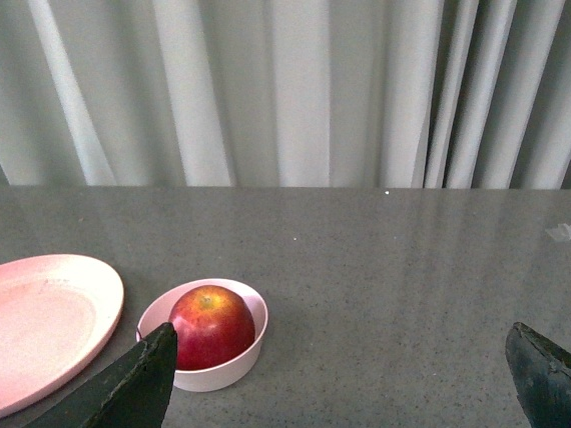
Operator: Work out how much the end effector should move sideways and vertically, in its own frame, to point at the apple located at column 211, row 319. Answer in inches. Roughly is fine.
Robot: Left: 4 inches, down: 6 inches
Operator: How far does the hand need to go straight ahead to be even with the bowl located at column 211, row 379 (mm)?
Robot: 165 millimetres
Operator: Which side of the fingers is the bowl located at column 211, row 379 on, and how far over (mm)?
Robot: Left: 93 millimetres
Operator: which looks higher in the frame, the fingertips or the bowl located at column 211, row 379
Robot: The fingertips
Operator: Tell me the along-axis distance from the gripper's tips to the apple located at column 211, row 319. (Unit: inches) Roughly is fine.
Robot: 7 inches
